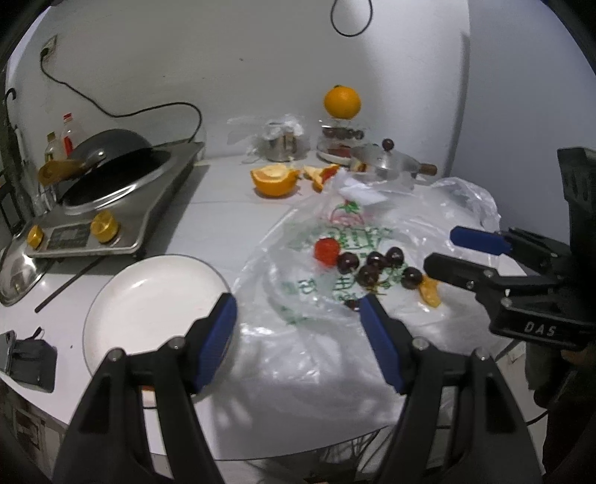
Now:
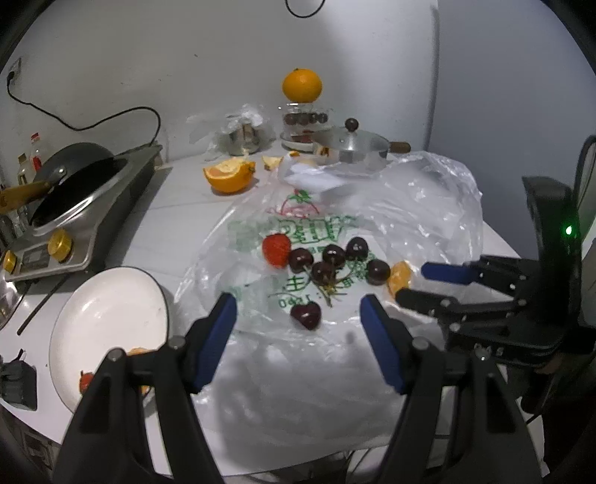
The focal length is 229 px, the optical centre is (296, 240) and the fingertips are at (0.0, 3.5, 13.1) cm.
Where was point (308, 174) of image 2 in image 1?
[358, 188]
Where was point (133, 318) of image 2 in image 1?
[185, 305]
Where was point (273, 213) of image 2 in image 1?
[324, 220]
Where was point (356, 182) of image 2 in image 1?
[396, 199]
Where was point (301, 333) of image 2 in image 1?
[352, 324]
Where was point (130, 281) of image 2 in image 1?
[187, 268]
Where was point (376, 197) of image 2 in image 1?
[412, 214]
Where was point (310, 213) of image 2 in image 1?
[355, 222]
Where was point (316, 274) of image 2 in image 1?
[363, 275]
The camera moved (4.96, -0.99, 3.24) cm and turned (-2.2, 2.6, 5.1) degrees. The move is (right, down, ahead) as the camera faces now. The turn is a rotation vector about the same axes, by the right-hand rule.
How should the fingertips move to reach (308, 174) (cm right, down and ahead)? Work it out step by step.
Match in image 1: (358, 188)
Lens distortion: too large to triangulate
Depth ≈ 26.8 cm
Right of the camera ≈ 1.5 cm
Down from the camera ≈ -8.0 cm
From the fingertips = (right, down, depth) - fingertips = (1.5, -8.0, 26.8) - (0.0, 3.5, 13.1) = (1.5, -11.5, 13.7) cm
Would the fingertips close on that exact spot? no
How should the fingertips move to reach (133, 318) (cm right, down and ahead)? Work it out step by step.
Match in image 1: (185, 305)
Lens distortion: too large to triangulate
Depth ≈ 19.2 cm
Right of the camera ≈ -17.9 cm
Down from the camera ≈ 8.6 cm
From the fingertips = (right, down, depth) - fingertips = (-17.9, 8.6, 19.2) - (0.0, 3.5, 13.1) = (-17.9, 5.1, 6.1) cm
Would the fingertips close on that exact spot? no
